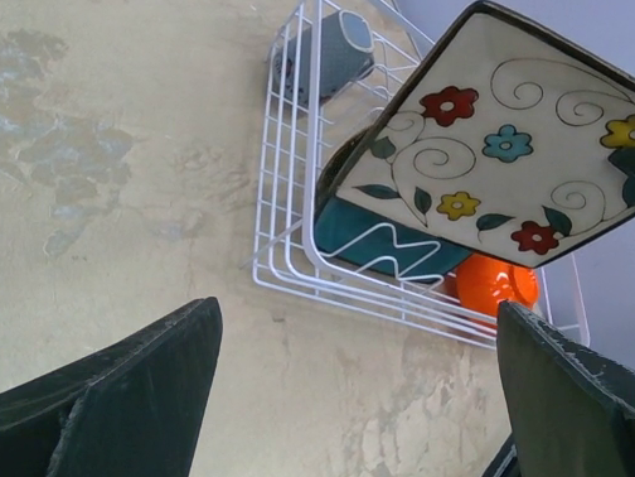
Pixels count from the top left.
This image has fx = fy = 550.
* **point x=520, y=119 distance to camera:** 33.4 centimeters
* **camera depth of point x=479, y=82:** 31.4 centimeters
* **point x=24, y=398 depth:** 8.9 centimeters
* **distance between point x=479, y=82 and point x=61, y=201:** 28.9 centimeters
